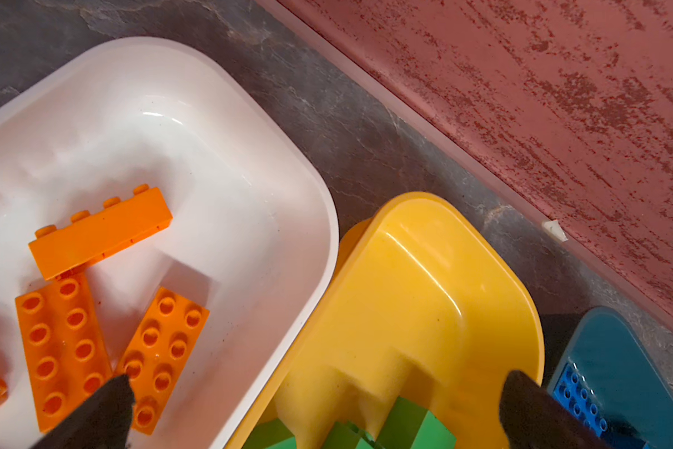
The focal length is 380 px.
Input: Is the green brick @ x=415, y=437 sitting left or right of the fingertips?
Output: That's right.
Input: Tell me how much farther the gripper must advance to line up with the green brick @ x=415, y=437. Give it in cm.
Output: It's 8.4 centimeters.
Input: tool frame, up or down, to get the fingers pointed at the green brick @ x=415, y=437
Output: Shift down.
